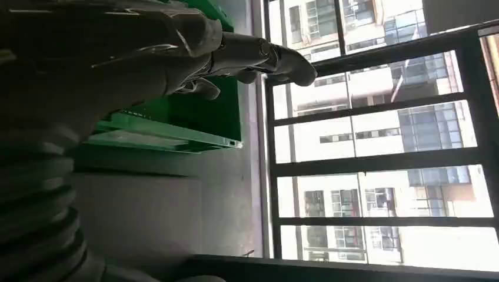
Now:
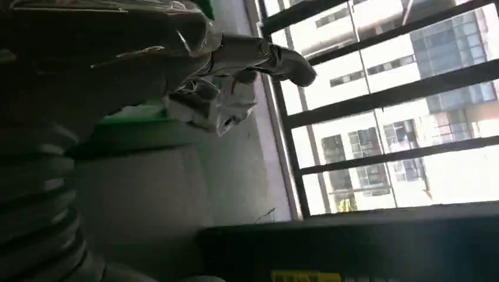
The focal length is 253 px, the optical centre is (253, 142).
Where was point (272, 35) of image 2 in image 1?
[274, 88]
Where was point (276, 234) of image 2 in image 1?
[260, 271]
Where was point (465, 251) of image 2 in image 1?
out of view
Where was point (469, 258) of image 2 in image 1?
out of view
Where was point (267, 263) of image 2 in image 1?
out of view
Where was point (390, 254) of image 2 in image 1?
out of view
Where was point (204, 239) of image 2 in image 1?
[191, 267]
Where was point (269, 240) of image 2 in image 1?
[253, 276]
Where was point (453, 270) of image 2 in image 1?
out of view
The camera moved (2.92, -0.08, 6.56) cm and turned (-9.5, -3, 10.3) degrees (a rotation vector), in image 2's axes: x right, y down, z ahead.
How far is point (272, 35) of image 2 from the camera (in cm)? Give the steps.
Same point in image 1: (274, 88)
Lens distortion: small
Corrected for the turn = (274, 88) rotated by (9.5, 3, -10.3) degrees = (274, 38)
Parallax in y = 38 - 35 = 3 px, too small to triangulate
Depth: about 338.8 cm
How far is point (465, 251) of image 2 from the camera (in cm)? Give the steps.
Same point in image 1: out of view, so can't triangulate
Depth: about 24.4 cm
